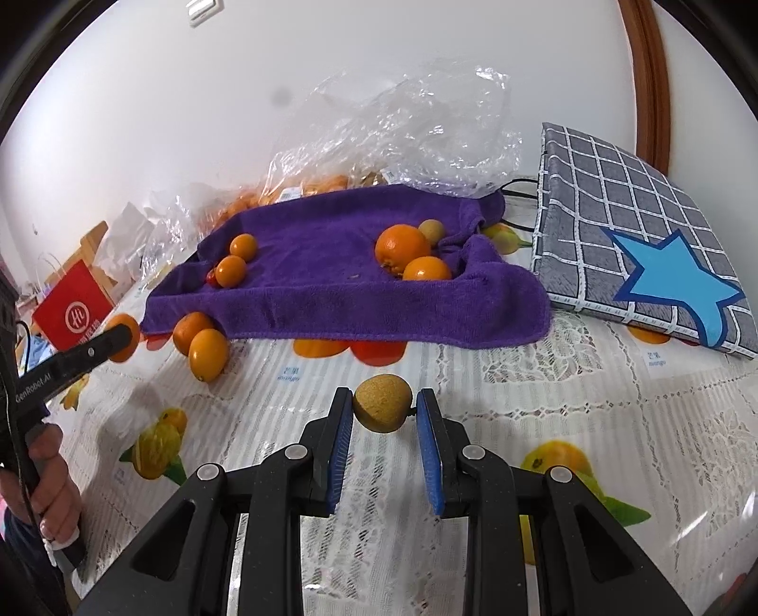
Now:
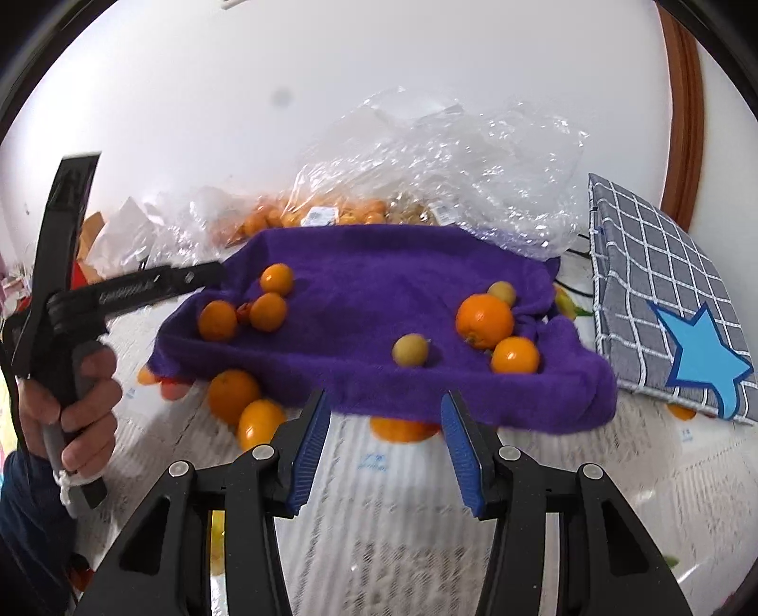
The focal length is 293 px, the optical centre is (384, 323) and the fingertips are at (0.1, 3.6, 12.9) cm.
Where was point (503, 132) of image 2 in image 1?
[421, 89]
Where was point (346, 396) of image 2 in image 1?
[273, 320]
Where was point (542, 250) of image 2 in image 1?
[476, 189]
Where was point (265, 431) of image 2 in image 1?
[207, 352]
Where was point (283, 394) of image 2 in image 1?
[228, 326]
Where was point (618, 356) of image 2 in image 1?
[549, 270]
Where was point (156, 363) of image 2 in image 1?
[144, 325]
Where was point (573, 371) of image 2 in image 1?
[474, 274]
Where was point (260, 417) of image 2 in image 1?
[204, 339]
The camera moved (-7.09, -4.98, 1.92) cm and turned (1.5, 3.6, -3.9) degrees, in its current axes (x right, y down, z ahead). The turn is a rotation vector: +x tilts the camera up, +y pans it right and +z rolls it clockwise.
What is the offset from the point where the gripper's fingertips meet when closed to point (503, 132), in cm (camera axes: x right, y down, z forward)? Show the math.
In image 1: (421, 89)
Lens distortion: too large to triangulate
Depth ≈ 21.3 cm
Right of the camera ≈ 11.0 cm
Down from the camera ≈ -17.8 cm
From the fingertips = (right, down, depth) − fingertips = (11.0, -17.8, 21.3) − (0.1, 3.6, 12.9) = (10.9, -21.4, 8.4) cm
Between the fingers? no
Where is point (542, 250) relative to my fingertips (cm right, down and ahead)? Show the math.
In image 1: (476, 189)
Lens distortion: too large to triangulate
Depth ≈ 25.4 cm
Right of the camera ≈ 15.6 cm
Down from the camera ≈ -7.2 cm
From the fingertips = (right, down, depth) − fingertips = (15.6, -7.2, 25.4) − (0.1, 3.6, 12.9) = (15.5, -10.8, 12.5) cm
Between the fingers? no
